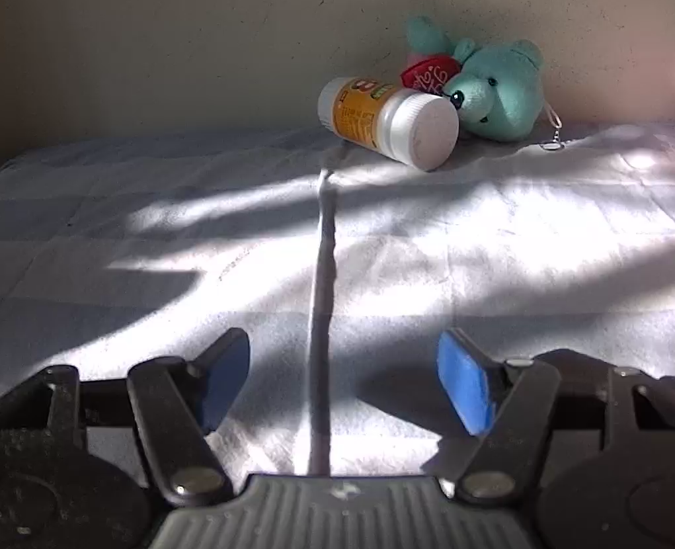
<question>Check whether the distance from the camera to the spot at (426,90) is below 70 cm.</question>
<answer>yes</answer>
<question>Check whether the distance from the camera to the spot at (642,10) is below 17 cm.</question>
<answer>no</answer>
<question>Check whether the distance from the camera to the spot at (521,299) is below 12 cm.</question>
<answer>no</answer>
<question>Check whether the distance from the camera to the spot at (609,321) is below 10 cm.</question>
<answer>no</answer>
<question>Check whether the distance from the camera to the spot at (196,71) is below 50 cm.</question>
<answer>yes</answer>
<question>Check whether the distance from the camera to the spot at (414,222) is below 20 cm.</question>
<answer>no</answer>
